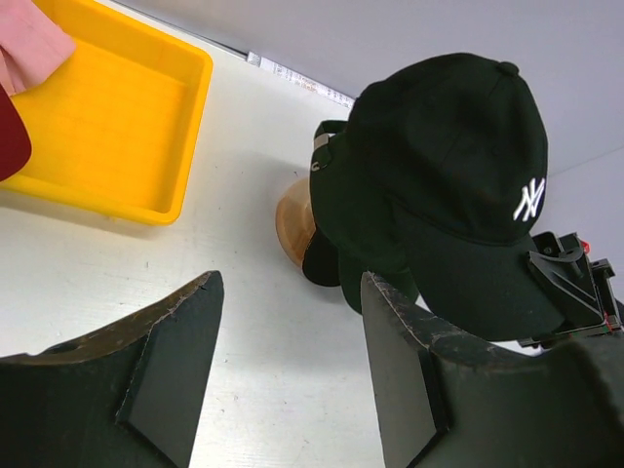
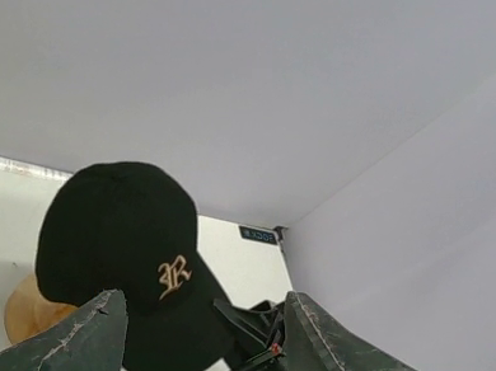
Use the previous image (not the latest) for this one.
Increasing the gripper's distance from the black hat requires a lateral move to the left.
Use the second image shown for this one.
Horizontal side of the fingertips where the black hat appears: left
